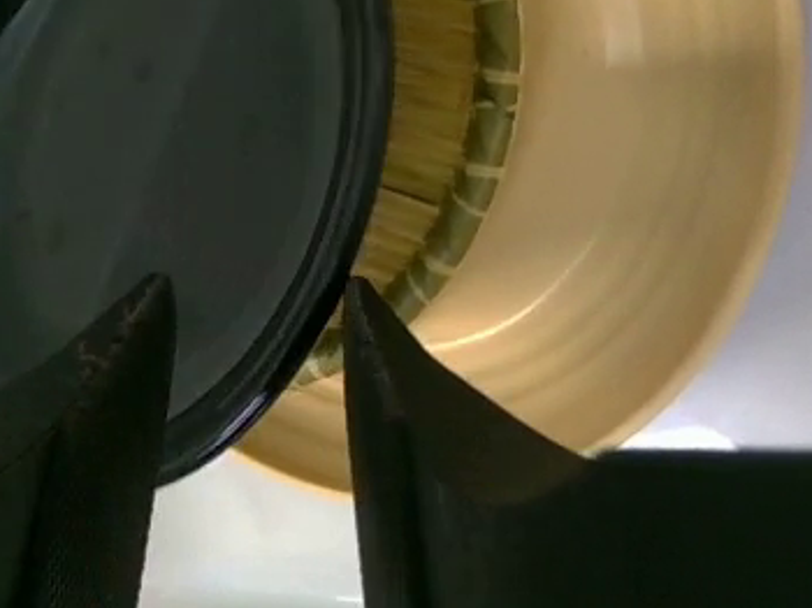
Panning which way, left or right, would be sensible if you want the peach-orange plate at (609, 268) centred in the shot?
(A) left
(B) right
-> B
Would cropping away the right half of this picture keep the part of the peach-orange plate at (609, 268) in view?
(A) yes
(B) no
-> B
